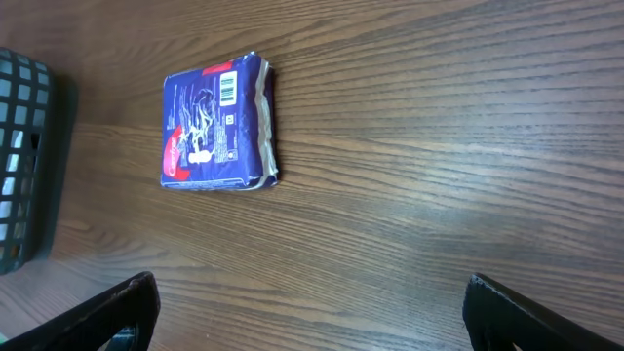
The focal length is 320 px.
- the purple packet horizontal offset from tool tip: left by 9.0 centimeters
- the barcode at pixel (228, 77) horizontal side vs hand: left
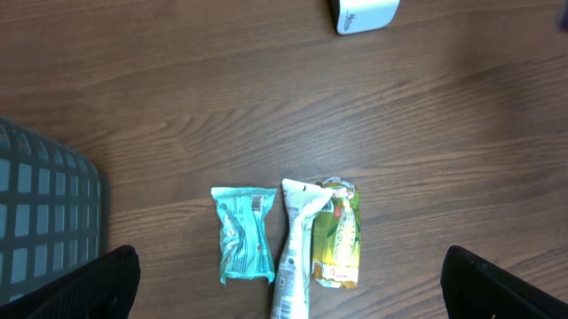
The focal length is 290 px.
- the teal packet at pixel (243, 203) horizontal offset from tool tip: left by 5.4 centimeters
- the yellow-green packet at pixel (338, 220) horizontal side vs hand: right
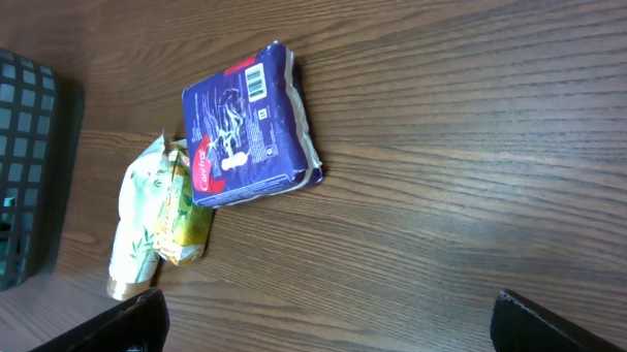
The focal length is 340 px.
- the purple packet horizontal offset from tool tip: left by 6.8 centimeters
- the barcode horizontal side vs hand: left
